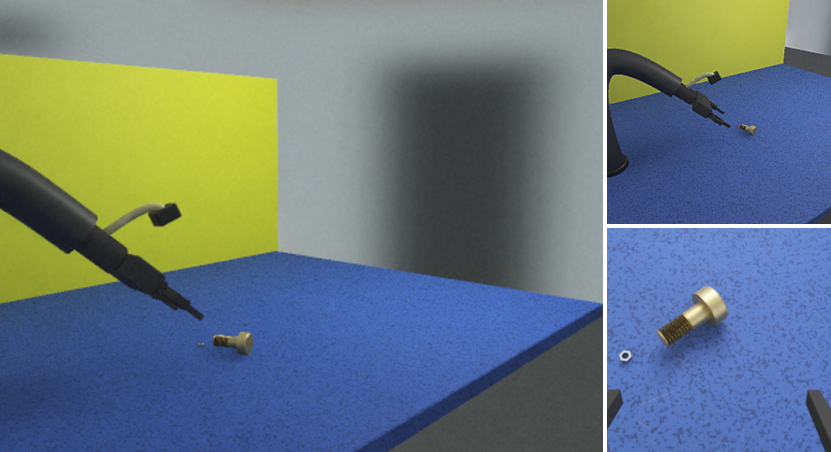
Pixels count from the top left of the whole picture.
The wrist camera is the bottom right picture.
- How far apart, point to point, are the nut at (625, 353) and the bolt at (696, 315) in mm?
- Measured point to point, the nut at (625, 353) and the bolt at (696, 315) are 76 mm apart.
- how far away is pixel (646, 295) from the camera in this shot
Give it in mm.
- Pixel (646, 295) lies at roughly 272 mm from the camera.
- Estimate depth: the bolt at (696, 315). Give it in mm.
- The bolt at (696, 315) lies at roughly 234 mm from the camera.
